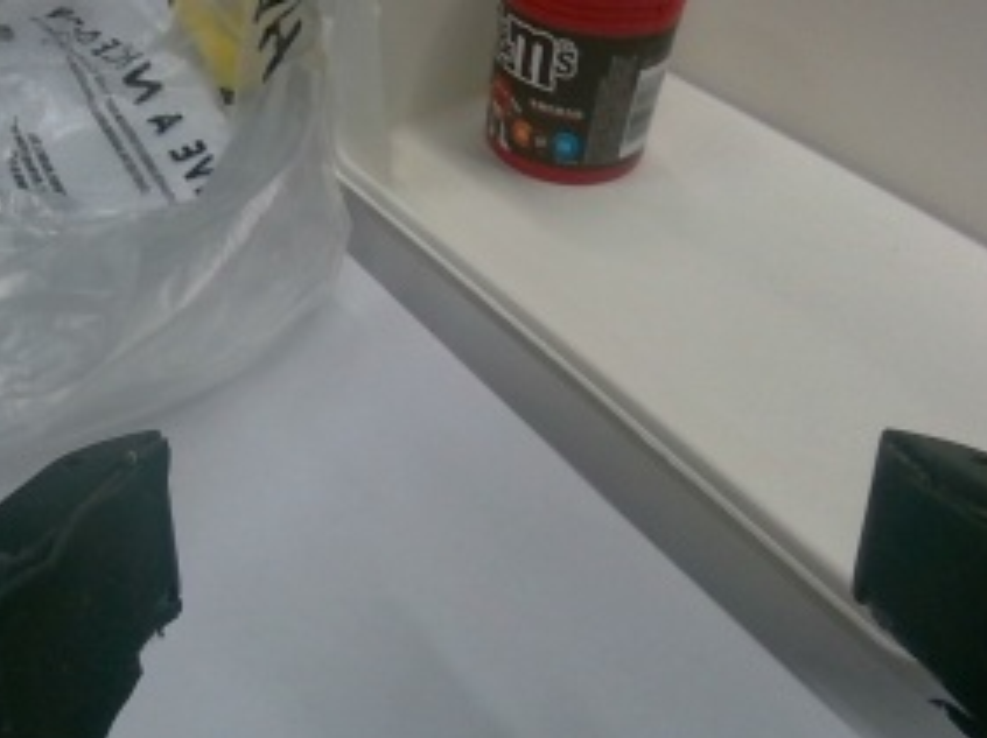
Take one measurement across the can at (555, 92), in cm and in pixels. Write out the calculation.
Real span ≈ 6.0 cm
Edges: (491, 92), (659, 92)
Span in pixels = 659 - 491 = 168 px
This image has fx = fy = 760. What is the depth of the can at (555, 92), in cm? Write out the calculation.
Distance from the camera = focal length · real span / span in pixels = 760 · 6.0 / 168 = 27.1 cm
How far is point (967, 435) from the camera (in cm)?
22.4
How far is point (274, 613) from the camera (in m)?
0.18
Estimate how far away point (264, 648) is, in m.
0.17
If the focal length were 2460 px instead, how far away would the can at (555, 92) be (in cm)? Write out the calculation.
Distance from the camera = focal length · real span / span in pixels = 2460 · 6.0 / 168 = 87.9 cm
